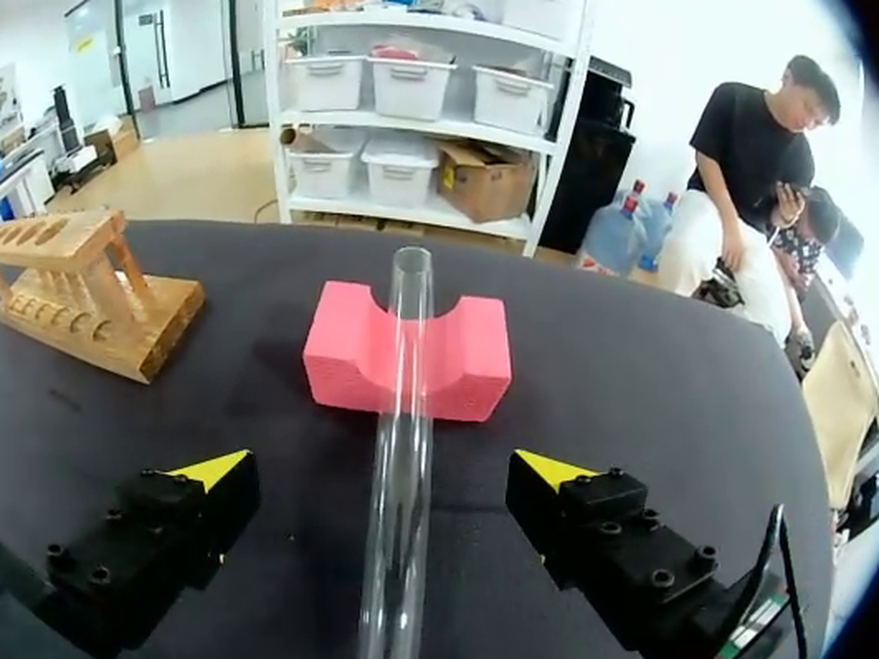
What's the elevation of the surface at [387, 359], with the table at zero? 1.1 inches
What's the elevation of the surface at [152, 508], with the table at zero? 2.7 inches
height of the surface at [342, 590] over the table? 0.0 inches
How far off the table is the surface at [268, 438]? 0.0 inches
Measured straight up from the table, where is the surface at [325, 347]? 1.5 inches
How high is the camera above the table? 5.5 inches
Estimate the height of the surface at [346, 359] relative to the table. 1.4 inches
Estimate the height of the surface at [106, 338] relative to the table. 0.6 inches
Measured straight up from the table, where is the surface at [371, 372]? 1.1 inches
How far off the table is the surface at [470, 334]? 1.6 inches
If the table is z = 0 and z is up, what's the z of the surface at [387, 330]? 1.2 inches
